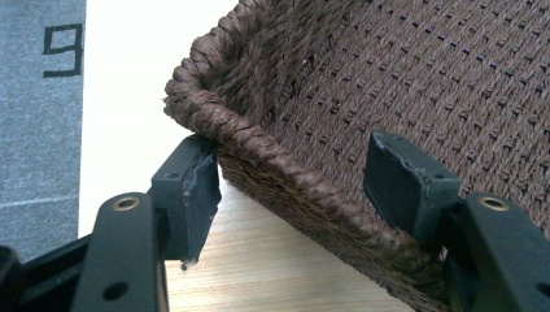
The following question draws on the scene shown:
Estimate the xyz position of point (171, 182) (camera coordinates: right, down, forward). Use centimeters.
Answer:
(-2.8, 0.7, 7.7)

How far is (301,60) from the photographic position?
194 millimetres

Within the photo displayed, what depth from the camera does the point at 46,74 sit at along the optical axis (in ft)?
2.694

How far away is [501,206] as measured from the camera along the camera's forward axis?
0.074 metres

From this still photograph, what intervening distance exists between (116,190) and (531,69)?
1.007 feet

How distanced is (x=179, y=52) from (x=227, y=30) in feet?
0.436

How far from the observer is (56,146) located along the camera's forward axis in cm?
77.3

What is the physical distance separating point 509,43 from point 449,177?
203 mm

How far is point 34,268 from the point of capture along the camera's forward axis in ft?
0.213

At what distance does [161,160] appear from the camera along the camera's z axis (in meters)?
0.196

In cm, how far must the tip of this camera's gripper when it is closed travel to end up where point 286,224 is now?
8.6

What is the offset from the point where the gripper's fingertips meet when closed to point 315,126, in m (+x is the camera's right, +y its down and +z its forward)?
(0.018, -0.022, 0.083)

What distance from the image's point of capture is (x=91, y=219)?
0.607 ft

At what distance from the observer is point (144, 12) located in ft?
0.736

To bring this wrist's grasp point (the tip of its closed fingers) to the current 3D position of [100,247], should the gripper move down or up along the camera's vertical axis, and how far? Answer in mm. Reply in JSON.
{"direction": "down", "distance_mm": 18}

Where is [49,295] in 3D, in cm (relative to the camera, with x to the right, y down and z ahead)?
(-5.1, 3.2, 6.3)

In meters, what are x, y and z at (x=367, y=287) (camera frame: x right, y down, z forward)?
(0.059, 0.083, 0.177)

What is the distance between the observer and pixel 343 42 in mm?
209

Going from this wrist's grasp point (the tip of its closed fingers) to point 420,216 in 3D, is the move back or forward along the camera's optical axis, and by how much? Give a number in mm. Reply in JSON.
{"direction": "back", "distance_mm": 31}

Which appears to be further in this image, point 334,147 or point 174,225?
point 334,147

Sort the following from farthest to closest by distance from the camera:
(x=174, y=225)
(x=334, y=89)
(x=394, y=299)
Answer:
(x=334, y=89)
(x=394, y=299)
(x=174, y=225)

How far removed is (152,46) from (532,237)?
24.1 cm

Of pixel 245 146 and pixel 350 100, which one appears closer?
pixel 245 146

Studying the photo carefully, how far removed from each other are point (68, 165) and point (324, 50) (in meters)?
0.825

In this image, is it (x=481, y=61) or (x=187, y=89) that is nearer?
(x=187, y=89)

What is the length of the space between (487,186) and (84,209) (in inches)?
10.51

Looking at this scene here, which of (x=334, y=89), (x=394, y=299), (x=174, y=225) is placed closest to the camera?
(x=174, y=225)
